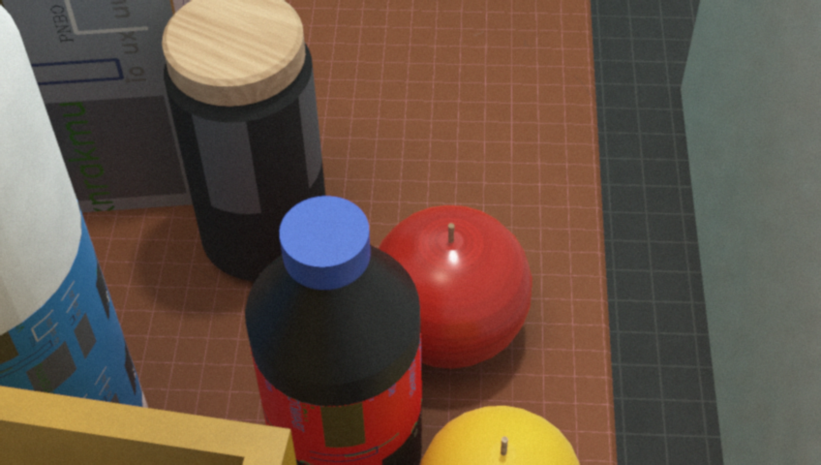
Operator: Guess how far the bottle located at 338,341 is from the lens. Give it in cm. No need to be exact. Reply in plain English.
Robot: 44 cm from the camera.
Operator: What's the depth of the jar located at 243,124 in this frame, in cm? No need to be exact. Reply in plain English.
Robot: Close to 51 cm.
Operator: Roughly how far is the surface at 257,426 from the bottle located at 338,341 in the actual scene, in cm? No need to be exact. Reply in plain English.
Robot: ~14 cm
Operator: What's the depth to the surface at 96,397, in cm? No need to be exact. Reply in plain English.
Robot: Depth: 46 cm.
